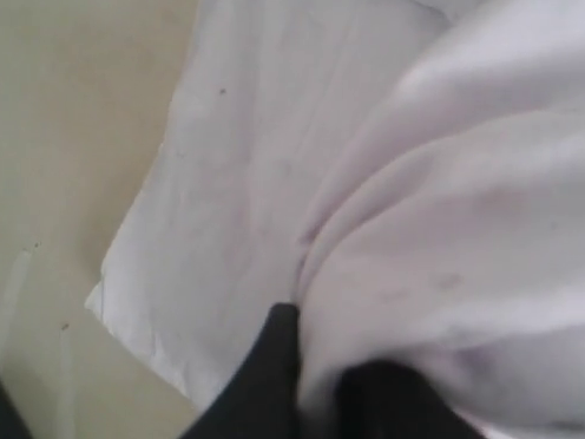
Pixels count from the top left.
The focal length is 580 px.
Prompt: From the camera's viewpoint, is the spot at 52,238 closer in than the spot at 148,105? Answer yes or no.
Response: No

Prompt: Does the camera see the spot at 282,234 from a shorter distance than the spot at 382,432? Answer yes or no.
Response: No

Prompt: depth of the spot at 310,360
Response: The depth of the spot at 310,360 is 3.7 inches.

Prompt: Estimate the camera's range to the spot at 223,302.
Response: The camera is separated from the spot at 223,302 by 12.1 inches.

